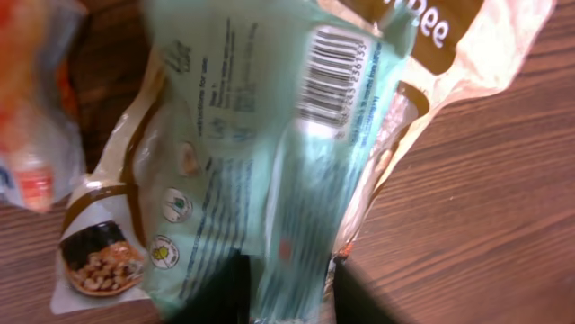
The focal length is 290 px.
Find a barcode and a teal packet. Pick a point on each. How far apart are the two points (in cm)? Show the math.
Barcode: at (338, 52), depth ≈ 8.1 cm
Teal packet: at (282, 75), depth ≈ 8.3 cm
Gap in the image plane ≈ 1.7 cm
Depth gap = 8.3 - 8.1 = 0.2 cm
Straight-line distance = √(gap in the image plane² + depth gap²) = √(1.7² + 0.2²) = 1.7 cm
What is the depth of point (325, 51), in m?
0.081
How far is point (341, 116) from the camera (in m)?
0.085
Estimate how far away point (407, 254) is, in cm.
20.9
